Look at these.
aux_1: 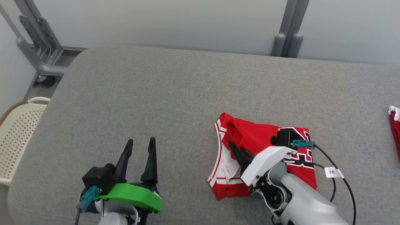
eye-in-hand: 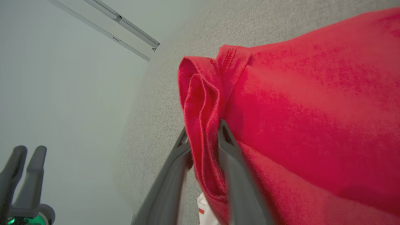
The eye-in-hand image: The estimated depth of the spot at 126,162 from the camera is 34.3 cm.
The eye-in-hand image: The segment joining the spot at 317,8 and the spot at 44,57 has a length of 93.0 cm.
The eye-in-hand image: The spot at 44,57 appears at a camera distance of 62.8 cm.
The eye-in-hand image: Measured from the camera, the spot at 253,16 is 19.6 cm away.
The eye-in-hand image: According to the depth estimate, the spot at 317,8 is 13.5 cm from the camera.
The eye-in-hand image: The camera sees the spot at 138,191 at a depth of 26.8 cm.
